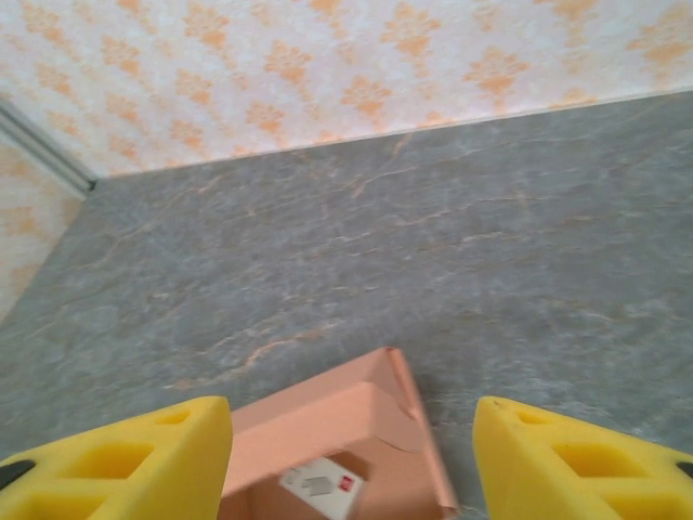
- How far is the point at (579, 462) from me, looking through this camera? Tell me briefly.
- Around 7.2 cm.
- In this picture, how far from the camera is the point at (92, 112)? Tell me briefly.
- Roughly 61.6 cm.
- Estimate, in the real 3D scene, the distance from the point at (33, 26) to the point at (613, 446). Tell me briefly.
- It comes to 68.8 cm.
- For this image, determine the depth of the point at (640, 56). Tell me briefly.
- Approximately 37.9 cm.
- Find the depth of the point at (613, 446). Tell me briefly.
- I'd say 6.9 cm.
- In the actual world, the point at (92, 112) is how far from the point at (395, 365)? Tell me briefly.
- approx 60.0 cm
